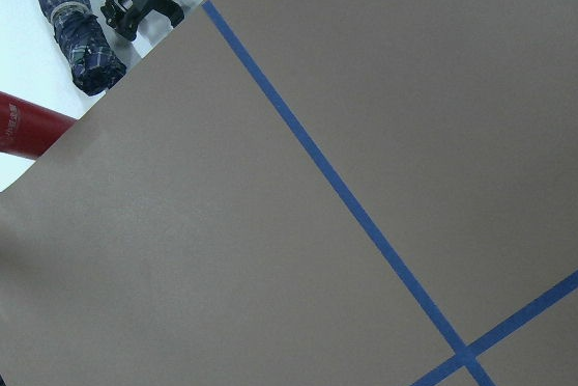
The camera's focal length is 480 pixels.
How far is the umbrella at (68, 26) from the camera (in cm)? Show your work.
Actual size ≈ 5.1 cm
Edge pixels: (55, 33), (93, 14)
Apparent size = √((93 - 55)² + (33 - 14)²) = 42 px
Depth = focal length × actual size / apparent size = 480 × 5.1 / 42 = 58.3 cm
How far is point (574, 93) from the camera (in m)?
0.366
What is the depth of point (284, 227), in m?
0.423
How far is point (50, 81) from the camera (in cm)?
63.2
